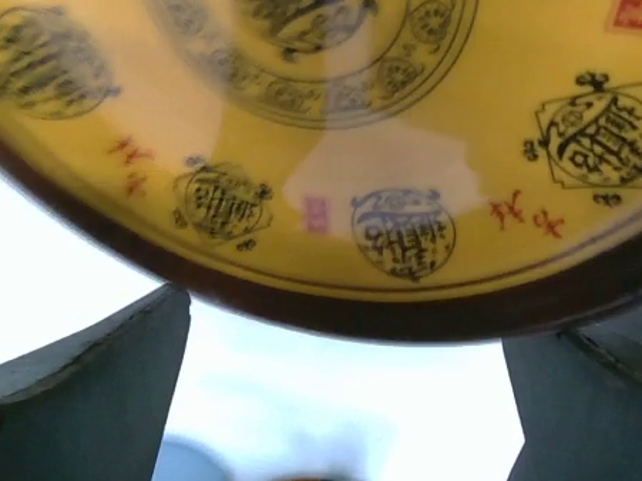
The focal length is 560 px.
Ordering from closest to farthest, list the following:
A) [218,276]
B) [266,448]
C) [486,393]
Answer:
[218,276], [486,393], [266,448]

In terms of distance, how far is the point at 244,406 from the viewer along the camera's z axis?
0.274m

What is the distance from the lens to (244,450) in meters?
0.292

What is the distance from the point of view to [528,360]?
12.4cm

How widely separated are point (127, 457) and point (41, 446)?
0.109 ft

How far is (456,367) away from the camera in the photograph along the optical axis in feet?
0.742

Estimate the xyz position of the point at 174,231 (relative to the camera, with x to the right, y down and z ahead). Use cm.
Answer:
(-3.0, -0.2, 11.7)

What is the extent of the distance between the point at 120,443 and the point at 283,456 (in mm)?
194

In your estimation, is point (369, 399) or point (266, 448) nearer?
point (369, 399)

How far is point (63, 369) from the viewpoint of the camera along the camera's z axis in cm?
8.9

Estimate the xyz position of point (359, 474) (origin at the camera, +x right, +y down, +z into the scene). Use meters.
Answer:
(0.020, 0.116, 0.278)

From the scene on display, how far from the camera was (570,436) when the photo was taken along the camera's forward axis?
10.2 centimetres

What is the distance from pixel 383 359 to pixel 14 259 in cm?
17.5

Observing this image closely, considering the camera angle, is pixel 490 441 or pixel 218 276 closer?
pixel 218 276

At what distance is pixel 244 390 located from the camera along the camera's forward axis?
0.268 meters

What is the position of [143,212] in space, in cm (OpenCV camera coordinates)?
(-3.6, -0.6, 11.7)

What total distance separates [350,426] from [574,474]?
6.67 inches

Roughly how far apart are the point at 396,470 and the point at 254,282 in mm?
191

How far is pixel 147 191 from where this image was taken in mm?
116

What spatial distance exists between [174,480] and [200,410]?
0.117 feet

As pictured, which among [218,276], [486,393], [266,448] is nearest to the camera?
[218,276]

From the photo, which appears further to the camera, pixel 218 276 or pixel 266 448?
pixel 266 448

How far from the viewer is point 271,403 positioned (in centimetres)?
26.8
